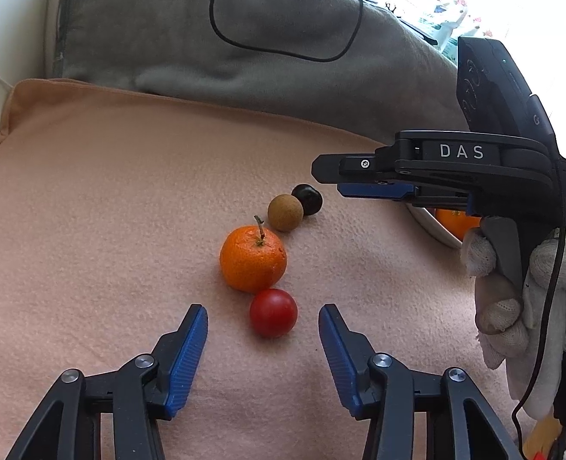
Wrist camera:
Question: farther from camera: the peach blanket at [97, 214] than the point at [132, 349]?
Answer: Yes

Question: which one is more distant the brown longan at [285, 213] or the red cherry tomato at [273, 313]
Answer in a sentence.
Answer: Measured from the camera, the farther of the brown longan at [285, 213] and the red cherry tomato at [273, 313] is the brown longan.

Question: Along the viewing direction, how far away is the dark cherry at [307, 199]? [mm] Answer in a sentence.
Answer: The dark cherry at [307, 199] has a depth from the camera of 196mm.

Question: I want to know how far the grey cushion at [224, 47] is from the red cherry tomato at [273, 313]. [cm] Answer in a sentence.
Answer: In the real scene, the grey cushion at [224, 47] and the red cherry tomato at [273, 313] are separated by 25.9cm, point to point.

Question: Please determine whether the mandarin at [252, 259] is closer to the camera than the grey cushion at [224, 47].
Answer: Yes

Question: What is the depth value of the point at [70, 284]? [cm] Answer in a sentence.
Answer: Looking through the camera, the point at [70, 284] is about 10.3cm away.

